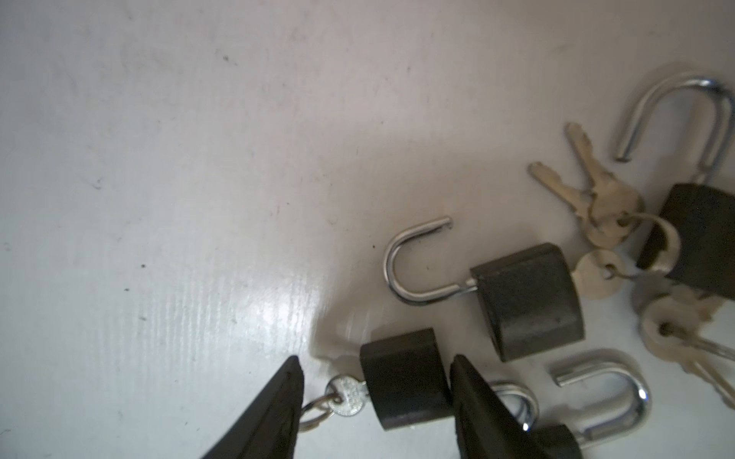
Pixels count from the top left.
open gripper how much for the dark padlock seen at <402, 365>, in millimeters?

28 millimeters

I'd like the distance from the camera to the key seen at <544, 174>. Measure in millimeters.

88 millimeters

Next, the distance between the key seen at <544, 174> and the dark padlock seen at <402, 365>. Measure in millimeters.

80 millimeters

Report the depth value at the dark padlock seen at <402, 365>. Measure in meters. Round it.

0.09 meters

